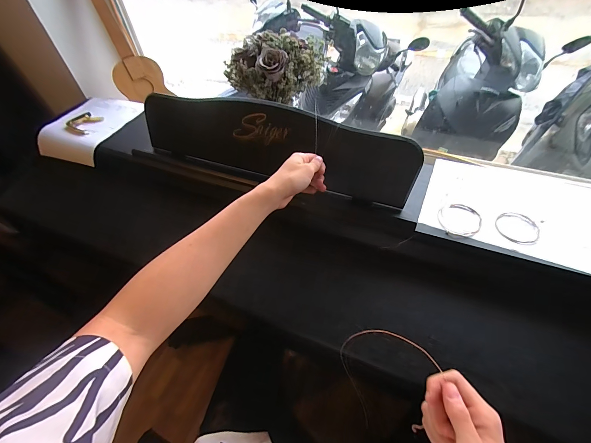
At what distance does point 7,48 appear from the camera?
0.931 meters

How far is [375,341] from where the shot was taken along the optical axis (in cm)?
44.5

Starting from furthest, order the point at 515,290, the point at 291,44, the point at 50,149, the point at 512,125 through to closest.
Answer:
1. the point at 512,125
2. the point at 50,149
3. the point at 291,44
4. the point at 515,290

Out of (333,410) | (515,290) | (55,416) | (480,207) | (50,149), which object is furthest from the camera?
(333,410)

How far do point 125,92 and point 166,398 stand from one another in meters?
1.101

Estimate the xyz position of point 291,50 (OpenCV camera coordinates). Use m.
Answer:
(-0.009, -0.380, 0.611)

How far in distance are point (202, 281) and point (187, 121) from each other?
54.9 centimetres

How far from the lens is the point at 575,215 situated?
1.547 ft

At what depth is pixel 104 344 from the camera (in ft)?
0.851

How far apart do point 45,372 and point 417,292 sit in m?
0.473

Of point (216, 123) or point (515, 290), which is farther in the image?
point (216, 123)

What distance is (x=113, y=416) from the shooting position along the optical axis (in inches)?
9.26

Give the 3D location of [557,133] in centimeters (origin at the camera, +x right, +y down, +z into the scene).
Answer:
(111.3, -37.5, 117.0)

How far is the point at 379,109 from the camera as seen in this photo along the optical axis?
1.969m

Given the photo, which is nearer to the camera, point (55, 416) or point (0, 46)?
point (55, 416)

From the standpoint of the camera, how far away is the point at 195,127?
76.3 centimetres

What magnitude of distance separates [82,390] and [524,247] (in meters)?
0.587

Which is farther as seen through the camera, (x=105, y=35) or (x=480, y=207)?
(x=105, y=35)

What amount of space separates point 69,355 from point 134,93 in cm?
92.1

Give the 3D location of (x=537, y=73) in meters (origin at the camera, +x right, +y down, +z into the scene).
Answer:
(1.000, -0.611, 1.139)

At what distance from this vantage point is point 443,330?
0.445 meters

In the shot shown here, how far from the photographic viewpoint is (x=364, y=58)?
133.1cm

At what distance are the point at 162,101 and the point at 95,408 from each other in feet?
2.130
